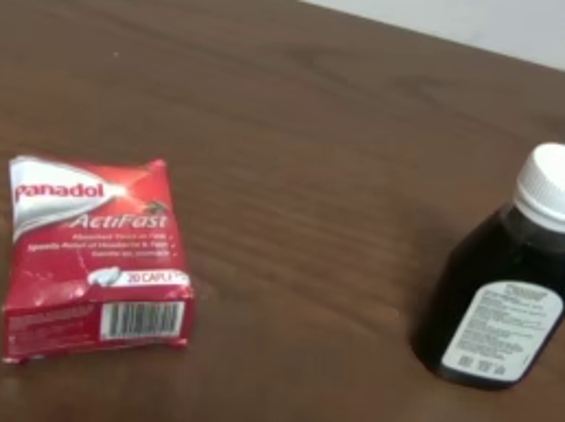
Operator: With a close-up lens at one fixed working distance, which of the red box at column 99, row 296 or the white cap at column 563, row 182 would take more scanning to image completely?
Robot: the red box
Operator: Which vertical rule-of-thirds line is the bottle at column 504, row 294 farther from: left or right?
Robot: left
